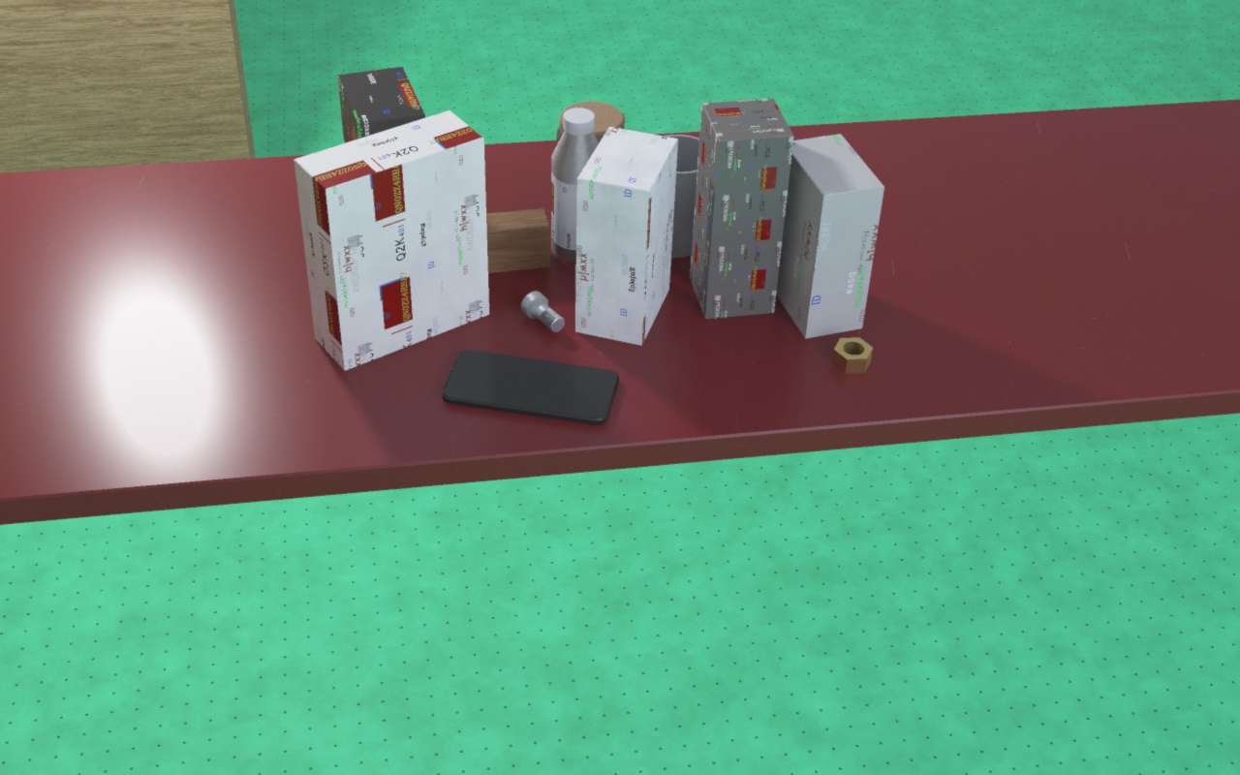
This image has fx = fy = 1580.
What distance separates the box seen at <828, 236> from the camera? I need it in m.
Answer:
1.43 m
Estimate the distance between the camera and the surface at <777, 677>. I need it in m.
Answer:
2.27 m
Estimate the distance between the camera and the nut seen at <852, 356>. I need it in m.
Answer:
1.46 m
